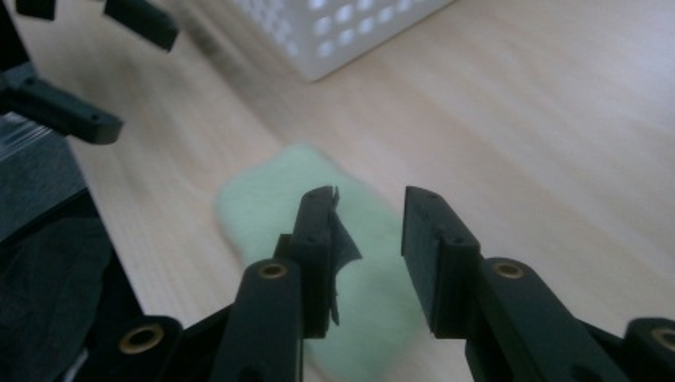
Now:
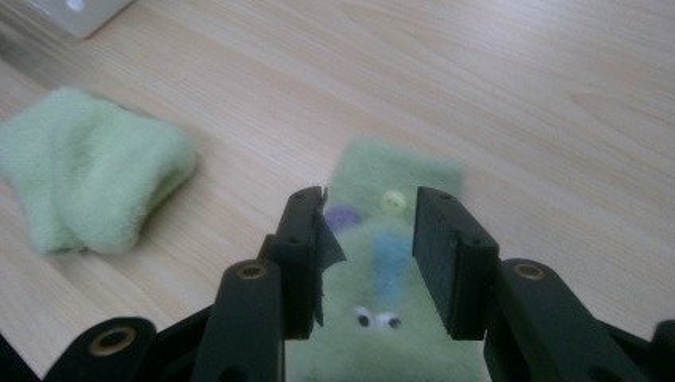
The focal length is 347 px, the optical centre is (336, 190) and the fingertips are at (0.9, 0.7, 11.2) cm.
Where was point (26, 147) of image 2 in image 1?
[261, 210]
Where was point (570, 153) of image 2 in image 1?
out of view
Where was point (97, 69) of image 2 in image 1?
[322, 119]
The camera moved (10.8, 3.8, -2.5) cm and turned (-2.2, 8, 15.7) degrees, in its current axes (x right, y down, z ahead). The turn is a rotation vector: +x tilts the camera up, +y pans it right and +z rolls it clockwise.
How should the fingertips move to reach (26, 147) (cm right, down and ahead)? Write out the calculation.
Match in image 1: (261, 210)
Lens distortion: small
Corrected for the turn = (261, 210) rotated by (2.2, -8, -15.7) degrees = (216, 224)
Disparity in x = 216 - 26 = 190 px
Pixels from centre = 216 - 336 = -120 px
Depth = (focal length * move right - pixels from centre * move ahead) / disparity = (347 * 10.8 - (-120) * (-2.5)) / 190 = (3747.6 - 300) / 190 = 3447.6 / 190 = 18.1 cm
Right of the camera: about -16.4 cm
Down from the camera: about -2.3 cm
From the fingertips = (right, down, depth) - fingertips = (-16.4, -2.3, 18.1) - (0.9, 0.7, 11.2) = (-17.3, -3.0, 6.9) cm
Would the fingertips close on that exact spot? no
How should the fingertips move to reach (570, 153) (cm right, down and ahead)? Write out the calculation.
Match in image 1: out of view, so can't triangulate
Depth: about 16.8 cm
Right of the camera = (x - centre x) * depth / focal length = (570 - 336) * 16.8 / 347 = 11.3 cm
Down from the camera = (y - centre y) * depth / focal length = (153 - 190) * 16.8 / 347 = -1.8 cm
From the fingertips = (right, down, depth) - fingertips = (11.3, -1.8, 16.8) - (0.9, 0.7, 11.2) = (10.4, -2.5, 5.6) cm
Would the fingertips close on that exact spot? no
